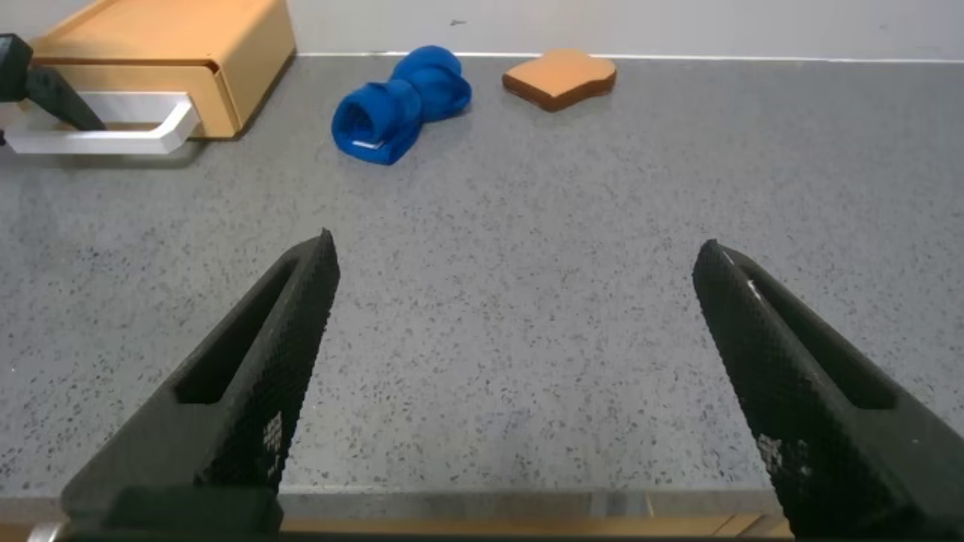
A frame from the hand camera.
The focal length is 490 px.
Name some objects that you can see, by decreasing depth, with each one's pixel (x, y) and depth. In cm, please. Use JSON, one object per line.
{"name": "toy bread slice", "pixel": [556, 80], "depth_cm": 54.0}
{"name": "wooden drawer box", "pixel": [226, 54], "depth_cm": 45.0}
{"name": "blue cloth", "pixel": [377, 122], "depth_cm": 43.2}

